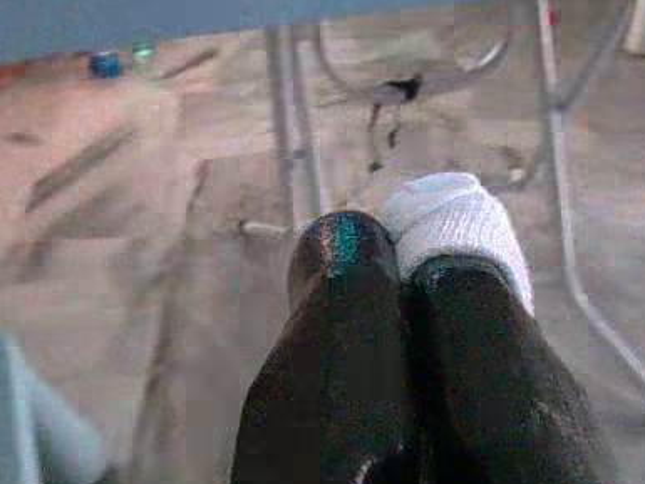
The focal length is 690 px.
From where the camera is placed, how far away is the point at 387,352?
2.65 inches

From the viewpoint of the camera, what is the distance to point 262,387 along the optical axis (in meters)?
0.070

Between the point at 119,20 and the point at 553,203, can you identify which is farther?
the point at 553,203

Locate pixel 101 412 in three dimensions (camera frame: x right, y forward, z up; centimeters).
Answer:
(-32.6, 103.4, -25.2)

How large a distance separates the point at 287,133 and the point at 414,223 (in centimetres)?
72.2

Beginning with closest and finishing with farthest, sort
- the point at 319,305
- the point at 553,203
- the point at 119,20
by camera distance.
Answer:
the point at 319,305 < the point at 119,20 < the point at 553,203

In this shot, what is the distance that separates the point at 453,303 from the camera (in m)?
0.074

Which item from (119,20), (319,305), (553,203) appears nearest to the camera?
(319,305)

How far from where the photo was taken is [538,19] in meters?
0.851

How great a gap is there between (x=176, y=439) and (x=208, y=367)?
4.99 inches

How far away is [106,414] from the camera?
1031 millimetres

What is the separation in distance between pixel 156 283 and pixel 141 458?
345mm

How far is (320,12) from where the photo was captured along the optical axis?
1.171ft

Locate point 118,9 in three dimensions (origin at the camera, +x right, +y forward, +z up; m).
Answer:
(-0.102, 0.340, 0.117)

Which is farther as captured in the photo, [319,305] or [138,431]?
[138,431]

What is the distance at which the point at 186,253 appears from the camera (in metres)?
1.280

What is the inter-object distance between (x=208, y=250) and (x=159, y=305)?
0.148 m

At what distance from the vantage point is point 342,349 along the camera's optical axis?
0.218ft

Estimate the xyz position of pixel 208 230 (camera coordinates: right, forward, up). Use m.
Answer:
(-0.218, 1.329, 0.024)

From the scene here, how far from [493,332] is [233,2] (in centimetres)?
31.4

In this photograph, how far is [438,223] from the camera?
0.289 feet
